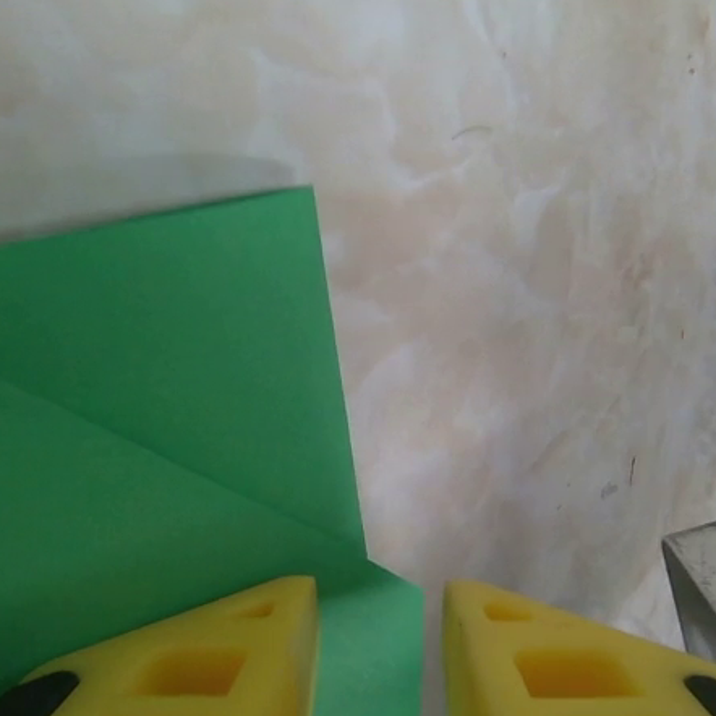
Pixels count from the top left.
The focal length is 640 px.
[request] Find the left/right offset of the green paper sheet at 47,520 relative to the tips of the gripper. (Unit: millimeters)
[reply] 37 millimeters left
